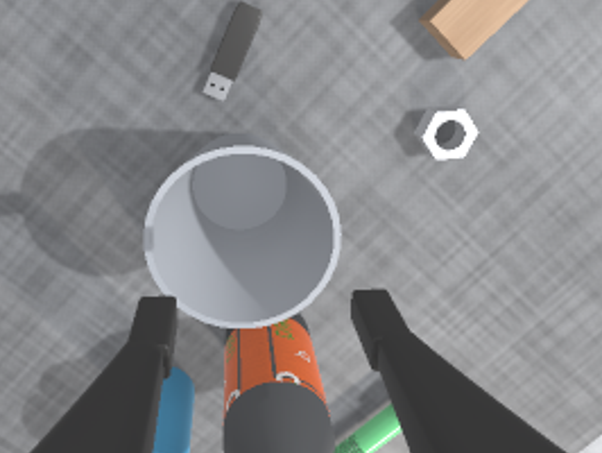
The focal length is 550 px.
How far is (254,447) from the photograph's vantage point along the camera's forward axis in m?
0.244

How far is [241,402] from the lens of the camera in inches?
10.27

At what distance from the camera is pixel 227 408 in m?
0.269

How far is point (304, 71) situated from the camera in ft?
0.929

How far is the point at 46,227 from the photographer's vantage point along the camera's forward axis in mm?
297

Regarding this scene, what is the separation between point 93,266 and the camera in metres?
0.309
